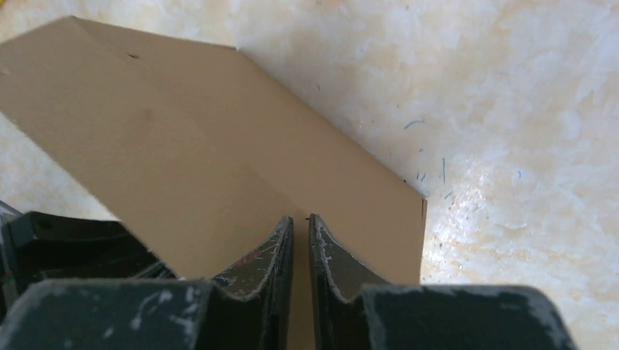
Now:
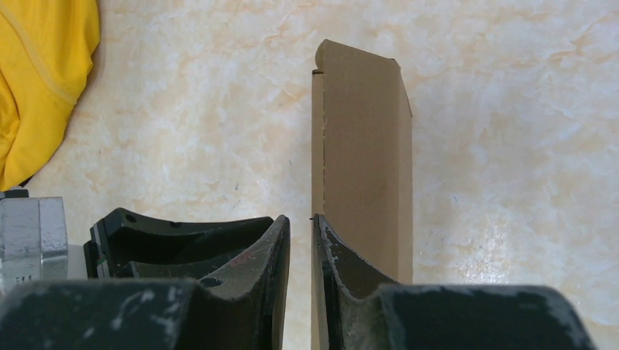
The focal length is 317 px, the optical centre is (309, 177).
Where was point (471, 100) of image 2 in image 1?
[588, 49]
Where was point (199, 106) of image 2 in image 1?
out of view
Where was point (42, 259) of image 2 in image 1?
moved
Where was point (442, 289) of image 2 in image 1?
on the gripper
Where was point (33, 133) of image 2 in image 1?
out of view
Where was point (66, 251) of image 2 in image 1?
moved
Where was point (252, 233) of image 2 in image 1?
moved
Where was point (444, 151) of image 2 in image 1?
[525, 112]
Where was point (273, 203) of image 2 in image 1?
hidden
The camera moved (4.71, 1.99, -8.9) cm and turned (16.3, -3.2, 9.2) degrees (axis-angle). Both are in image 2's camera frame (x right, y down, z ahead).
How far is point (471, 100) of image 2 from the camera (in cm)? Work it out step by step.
Match in image 1: (588, 49)
Lens distortion: small
With the camera's turn undone = (588, 49) rotated by (-16.3, 3.2, -9.2) degrees = (577, 100)
Shift in x = 577 - 471 = 106 px
Pixels from centre = 577 - 309 = 268 px
Depth = (focal length * move right - pixels from centre * move ahead) / shift = (317 * 4.71 - 268 * (-8.9)) / 106 = (1493.07 - (-2385.2)) / 106 = 3878.27 / 106 = 36.6 cm
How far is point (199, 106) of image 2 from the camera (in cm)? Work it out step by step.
Match in image 1: out of view, so can't triangulate
Depth by eye ≈ 48.7 cm
